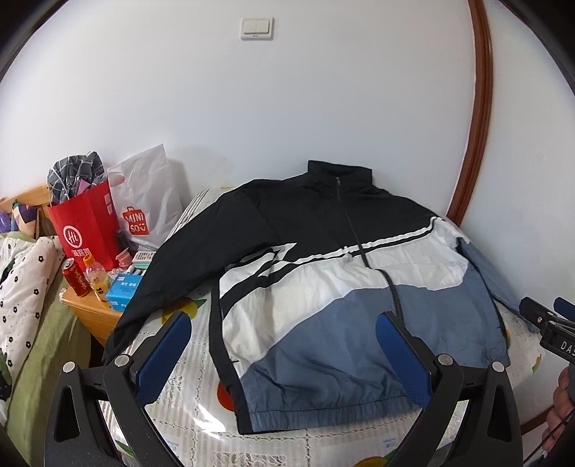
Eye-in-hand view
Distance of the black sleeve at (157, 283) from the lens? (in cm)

About 31.8 centimeters

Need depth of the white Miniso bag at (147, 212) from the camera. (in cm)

About 55.3 centimeters

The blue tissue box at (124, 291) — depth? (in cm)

About 43.2 centimeters

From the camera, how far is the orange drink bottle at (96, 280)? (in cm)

About 40.2 centimeters

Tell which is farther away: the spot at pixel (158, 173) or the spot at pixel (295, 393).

The spot at pixel (158, 173)

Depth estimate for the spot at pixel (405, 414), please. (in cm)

About 18.4 centimeters

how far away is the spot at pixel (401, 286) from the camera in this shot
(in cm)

About 32.1 centimeters

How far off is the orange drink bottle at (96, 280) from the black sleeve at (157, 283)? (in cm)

About 27.5 centimeters

